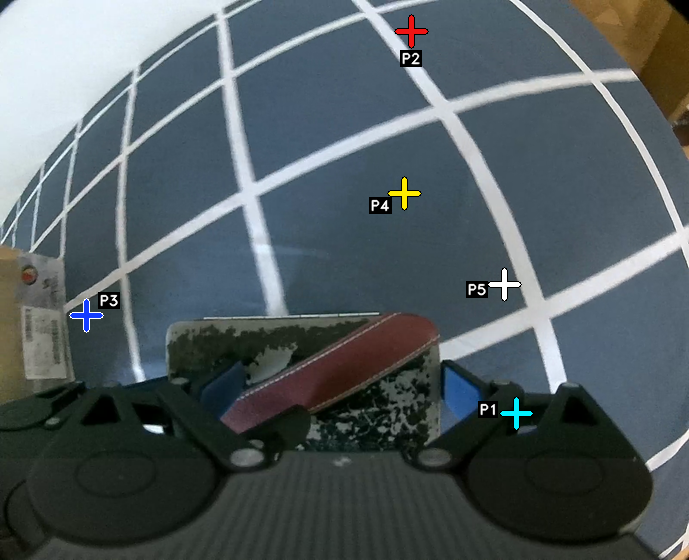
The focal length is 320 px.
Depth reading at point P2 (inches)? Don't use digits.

Eight inches.

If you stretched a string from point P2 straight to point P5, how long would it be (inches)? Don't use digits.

Nine inches.

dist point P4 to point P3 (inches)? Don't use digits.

Thirteen inches.

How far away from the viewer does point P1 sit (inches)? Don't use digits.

Three inches.

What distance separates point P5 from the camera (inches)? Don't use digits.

Seven inches.

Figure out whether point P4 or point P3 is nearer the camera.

Point P4.

